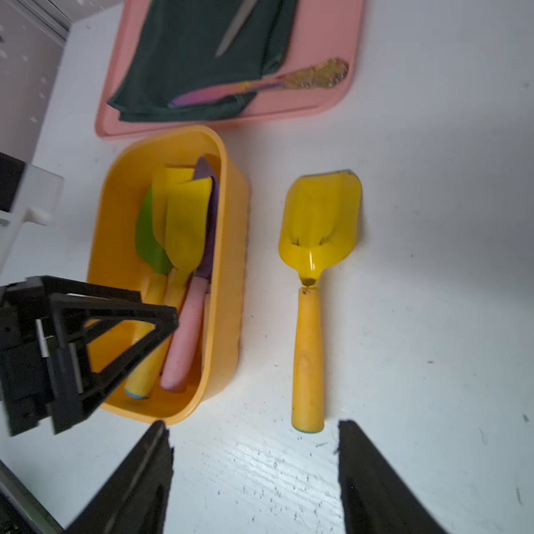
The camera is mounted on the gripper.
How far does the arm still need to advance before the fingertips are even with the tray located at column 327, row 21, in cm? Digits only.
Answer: 31.3
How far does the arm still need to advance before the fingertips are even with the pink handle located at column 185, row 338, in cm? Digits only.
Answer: 16.0
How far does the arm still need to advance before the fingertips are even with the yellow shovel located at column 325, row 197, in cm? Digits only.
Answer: 19.2
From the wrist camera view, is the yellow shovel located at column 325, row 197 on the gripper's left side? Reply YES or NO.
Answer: NO
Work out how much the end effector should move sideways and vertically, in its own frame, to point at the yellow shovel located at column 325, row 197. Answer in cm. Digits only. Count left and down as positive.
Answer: -6.2, -2.1
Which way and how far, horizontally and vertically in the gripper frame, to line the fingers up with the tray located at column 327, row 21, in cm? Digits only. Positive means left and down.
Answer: -7.6, -15.9
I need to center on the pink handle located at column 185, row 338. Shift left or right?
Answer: left
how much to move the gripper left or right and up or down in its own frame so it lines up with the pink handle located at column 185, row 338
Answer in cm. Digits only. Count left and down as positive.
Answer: 6.2, 9.5
